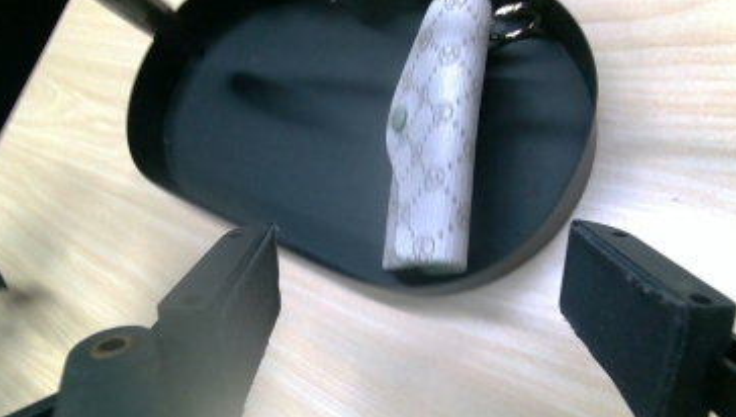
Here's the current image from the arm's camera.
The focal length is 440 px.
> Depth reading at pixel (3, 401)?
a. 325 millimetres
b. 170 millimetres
a. 325 millimetres
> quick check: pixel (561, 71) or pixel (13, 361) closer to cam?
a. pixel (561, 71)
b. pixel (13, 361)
a. pixel (561, 71)
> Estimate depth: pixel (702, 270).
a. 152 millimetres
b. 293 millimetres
a. 152 millimetres
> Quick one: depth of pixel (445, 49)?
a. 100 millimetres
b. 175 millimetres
b. 175 millimetres
